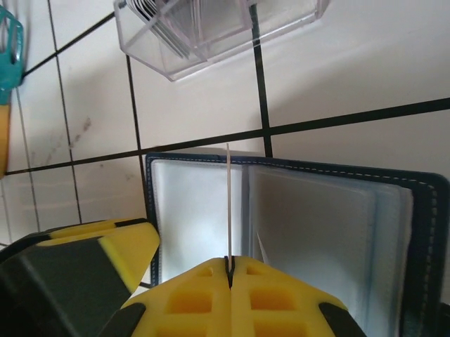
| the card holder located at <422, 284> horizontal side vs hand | right |
